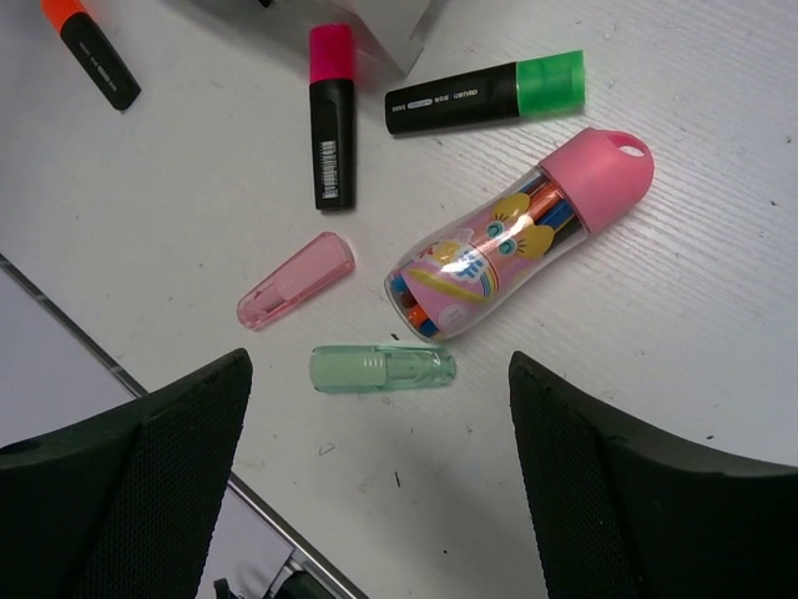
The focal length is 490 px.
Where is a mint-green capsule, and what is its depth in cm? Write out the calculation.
Location: (380, 370)
Edges: (309, 370), (455, 365)
Size in pixels = sqrt((455 - 309)^2 + (370 - 365)^2) = 146 px
Actual size ≈ 8.6 cm
Distance from the camera = focal length * actual size / size in pixels = 490 * 8.6 / 146 = 28.9 cm
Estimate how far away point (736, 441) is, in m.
0.226
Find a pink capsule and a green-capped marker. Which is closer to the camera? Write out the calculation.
Pink capsule: pixel (296, 281), depth ≈ 29.3 cm
Green-capped marker: pixel (488, 94), depth ≈ 24.8 cm
Comparison: 24.8 < 29.3
Closer: green-capped marker
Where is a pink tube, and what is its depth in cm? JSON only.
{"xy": [516, 237], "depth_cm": 21.9}
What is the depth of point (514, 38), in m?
0.258
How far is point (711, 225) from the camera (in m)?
0.229
